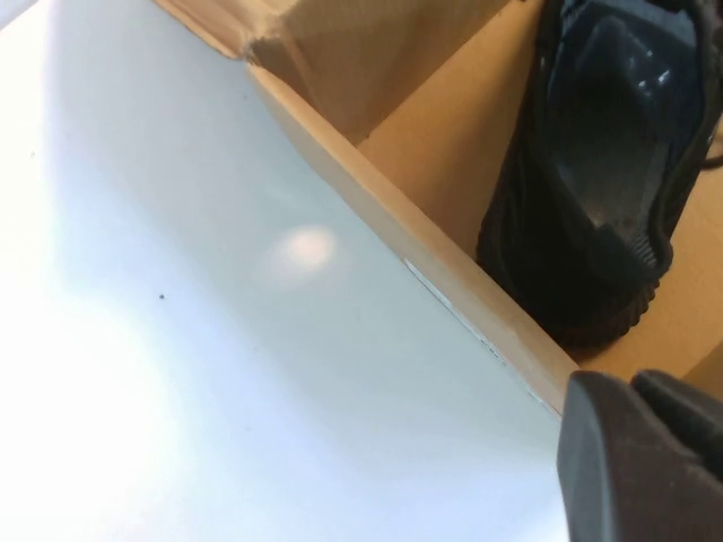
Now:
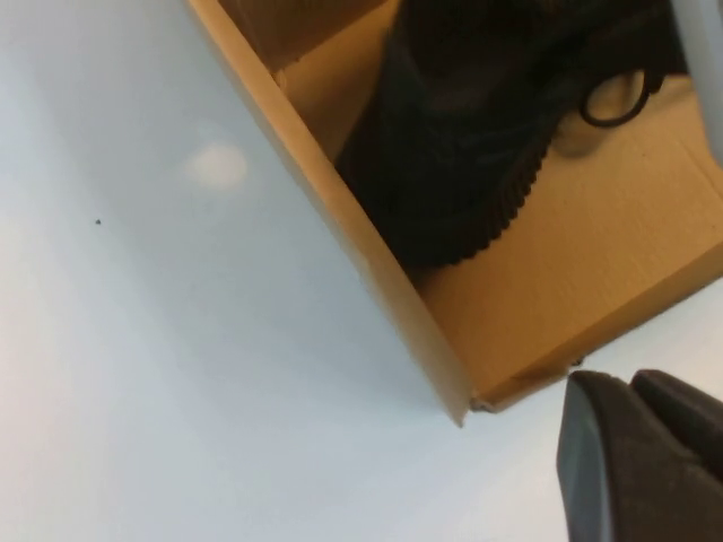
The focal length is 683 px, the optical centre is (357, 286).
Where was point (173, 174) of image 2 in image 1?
[226, 245]
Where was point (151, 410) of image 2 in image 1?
[224, 474]
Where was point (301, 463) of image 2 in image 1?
[372, 517]
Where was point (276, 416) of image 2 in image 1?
[343, 471]
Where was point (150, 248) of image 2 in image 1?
[210, 318]
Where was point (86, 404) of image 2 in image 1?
[162, 473]
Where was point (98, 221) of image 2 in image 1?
[163, 298]
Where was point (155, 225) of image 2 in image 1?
[213, 295]
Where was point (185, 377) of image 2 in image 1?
[253, 439]
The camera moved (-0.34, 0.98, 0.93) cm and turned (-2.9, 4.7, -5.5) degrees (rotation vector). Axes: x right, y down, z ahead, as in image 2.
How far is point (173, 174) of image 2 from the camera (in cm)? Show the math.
In image 1: (226, 245)
Lens distortion: small
Corrected for the turn = (226, 245) rotated by (2.9, -4.7, 5.5) degrees = (173, 194)
Parallax in y = 194 - 174 = 20 px
Pixels from centre = 194 - 286 = -92 px
Depth = (focal length * move down - pixels from centre * move ahead) / parallax = (683 * 0.98 - (-92) * 0.93) / 20 = (669.34 - (-85.56)) / 20 = 754.9 / 20 = 37.7 cm
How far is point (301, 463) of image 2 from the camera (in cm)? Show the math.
In image 1: (372, 517)
Lens distortion: small
Corrected for the turn = (372, 517) rotated by (2.9, -4.7, 5.5) degrees = (296, 477)
Parallax in y = 477 - 463 = 14 px
Pixels from centre = 477 - 286 = 191 px
Depth = (focal length * move down - pixels from centre * move ahead) / parallax = (683 * 0.98 - 191 * 0.93) / 14 = (669.34 - 177.63) / 14 = 491.71 / 14 = 35.1 cm
